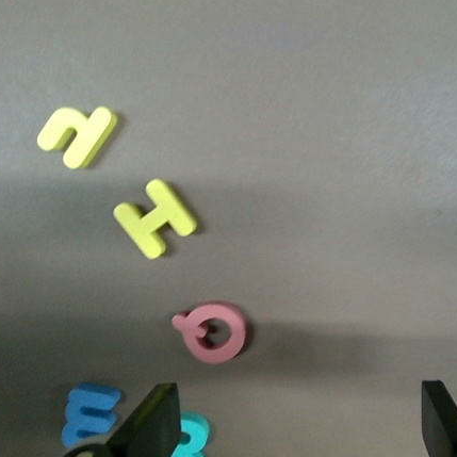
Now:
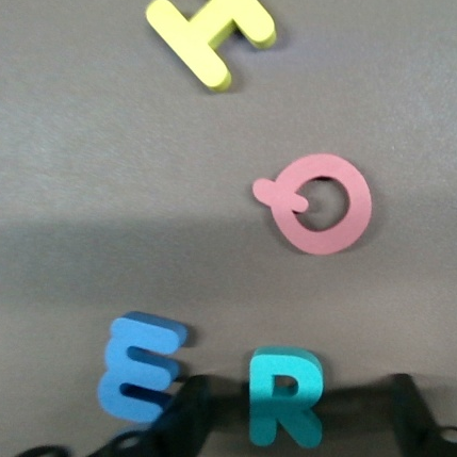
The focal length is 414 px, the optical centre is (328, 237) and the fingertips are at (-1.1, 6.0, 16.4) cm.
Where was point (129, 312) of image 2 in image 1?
[80, 384]
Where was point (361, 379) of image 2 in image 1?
[234, 437]
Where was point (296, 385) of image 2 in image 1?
[189, 438]
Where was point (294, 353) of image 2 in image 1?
[190, 417]
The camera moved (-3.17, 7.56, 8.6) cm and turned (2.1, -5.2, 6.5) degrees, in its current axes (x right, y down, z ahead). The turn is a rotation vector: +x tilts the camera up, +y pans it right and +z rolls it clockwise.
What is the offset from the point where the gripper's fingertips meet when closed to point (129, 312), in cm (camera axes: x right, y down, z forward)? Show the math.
Same point in image 1: (80, 384)
Lens distortion: small
Corrected for the turn = (80, 384) rotated by (-2.1, 5.2, -6.5) degrees = (143, 418)
Shift in y = 418 - 312 = 106 px
Pixels from centre = 418 - 237 = 181 px
Depth = (focal length * move down - pixels from centre * move ahead) / shift = (414 * 7.56 - 181 * 8.6) / 106 = (3129.84 - 1556.6) / 106 = 1573.24 / 106 = 14.8 cm
Right of the camera = (x - centre x) * depth / focal length = (129 - 328) * 14.8 / 414 = -7.1 cm
Down from the camera = (y - centre y) * depth / focal length = (312 - 237) * 14.8 / 414 = 2.7 cm
From the fingertips = (right, down, depth) - fingertips = (-7.1, 2.7, 14.8) - (-1.1, 6.0, 16.4) = (-6.0, -3.3, -1.6) cm
Would the fingertips close on that exact spot? no
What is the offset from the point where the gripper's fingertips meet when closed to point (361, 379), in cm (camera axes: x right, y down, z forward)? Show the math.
Same point in image 1: (234, 437)
Lens distortion: small
Corrected for the turn = (234, 437) rotated by (-2.1, 5.2, -6.5) degrees = (295, 460)
Shift in y = 460 - 379 = 81 px
Pixels from centre = 460 - 237 = 223 px
Depth = (focal length * move down - pixels from centre * move ahead) / shift = (414 * 7.56 - 223 * 8.6) / 81 = (3129.84 - 1917.8) / 81 = 1212.04 / 81 = 15.0 cm
Right of the camera = (x - centre x) * depth / focal length = (361 - 328) * 15.0 / 414 = 1.2 cm
Down from the camera = (y - centre y) * depth / focal length = (379 - 237) * 15.0 / 414 = 5.1 cm
From the fingertips = (right, down, depth) - fingertips = (1.2, 5.1, 15.0) - (-1.1, 6.0, 16.4) = (2.3, -0.9, -1.4) cm
Would the fingertips close on that exact spot? maybe
